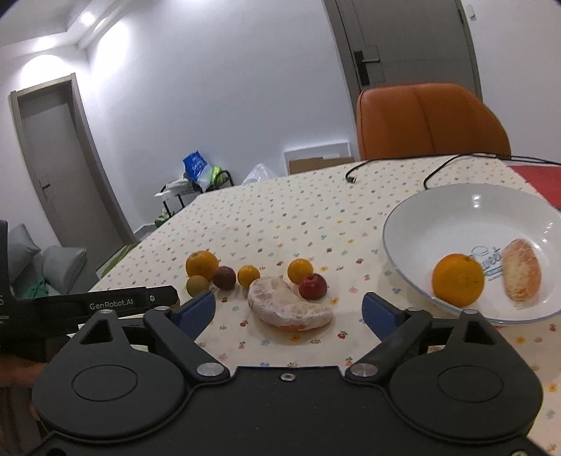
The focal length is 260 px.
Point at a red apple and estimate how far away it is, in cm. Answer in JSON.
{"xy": [312, 287], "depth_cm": 22.5}
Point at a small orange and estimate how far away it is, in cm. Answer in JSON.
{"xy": [458, 277], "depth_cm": 15.2}
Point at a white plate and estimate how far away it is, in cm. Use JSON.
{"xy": [468, 219], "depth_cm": 24.4}
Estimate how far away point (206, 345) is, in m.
0.21
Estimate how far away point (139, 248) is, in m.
0.45
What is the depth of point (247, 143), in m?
1.83
